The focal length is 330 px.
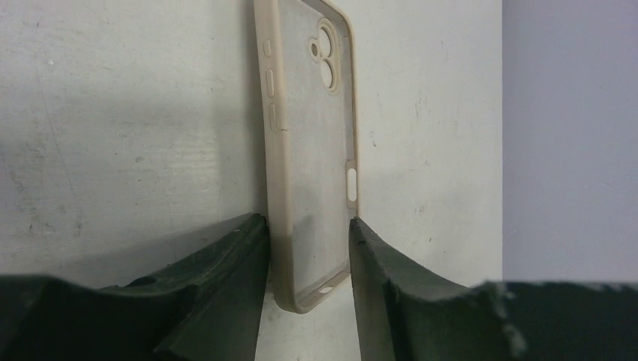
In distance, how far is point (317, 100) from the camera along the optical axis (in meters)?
0.163

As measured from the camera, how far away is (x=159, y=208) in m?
0.117

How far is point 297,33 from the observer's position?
0.152 m

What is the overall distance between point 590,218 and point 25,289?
0.671 m

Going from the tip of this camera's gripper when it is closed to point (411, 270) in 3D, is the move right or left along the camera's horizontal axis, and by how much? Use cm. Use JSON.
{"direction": "right", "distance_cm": 3.0}

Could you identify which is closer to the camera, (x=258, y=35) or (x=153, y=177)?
(x=153, y=177)

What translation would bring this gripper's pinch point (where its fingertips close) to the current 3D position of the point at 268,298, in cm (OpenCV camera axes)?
(-1.8, 3.8, 0.7)

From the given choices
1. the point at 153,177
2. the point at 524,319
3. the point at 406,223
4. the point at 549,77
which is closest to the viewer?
the point at 524,319

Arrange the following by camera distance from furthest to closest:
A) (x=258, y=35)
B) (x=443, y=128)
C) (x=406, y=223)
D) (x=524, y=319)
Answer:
1. (x=443, y=128)
2. (x=406, y=223)
3. (x=258, y=35)
4. (x=524, y=319)

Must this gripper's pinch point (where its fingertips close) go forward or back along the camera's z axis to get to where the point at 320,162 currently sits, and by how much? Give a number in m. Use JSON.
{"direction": "forward", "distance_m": 0.019}

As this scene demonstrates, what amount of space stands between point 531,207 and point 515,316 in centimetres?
63.9

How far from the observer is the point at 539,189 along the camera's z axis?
553 mm

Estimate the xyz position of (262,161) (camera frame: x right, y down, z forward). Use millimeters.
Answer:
(-25, -11, 152)

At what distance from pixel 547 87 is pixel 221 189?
611mm

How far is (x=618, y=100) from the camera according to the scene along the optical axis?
48.7 centimetres

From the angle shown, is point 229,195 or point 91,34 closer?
point 91,34

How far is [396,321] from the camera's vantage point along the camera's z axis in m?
0.061

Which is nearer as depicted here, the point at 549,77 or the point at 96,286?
the point at 96,286

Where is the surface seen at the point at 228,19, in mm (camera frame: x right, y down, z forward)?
(-38, -70, 137)

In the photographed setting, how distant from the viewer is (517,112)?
0.569m

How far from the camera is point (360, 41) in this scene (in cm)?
21.4

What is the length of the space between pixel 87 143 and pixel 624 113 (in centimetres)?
66.3

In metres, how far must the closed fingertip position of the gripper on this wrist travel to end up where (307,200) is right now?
0.014

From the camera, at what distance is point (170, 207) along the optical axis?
0.395ft

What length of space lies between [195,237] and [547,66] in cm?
63.7

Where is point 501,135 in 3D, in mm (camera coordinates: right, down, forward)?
(304, -80, 533)

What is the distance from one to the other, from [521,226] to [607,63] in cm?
28.3
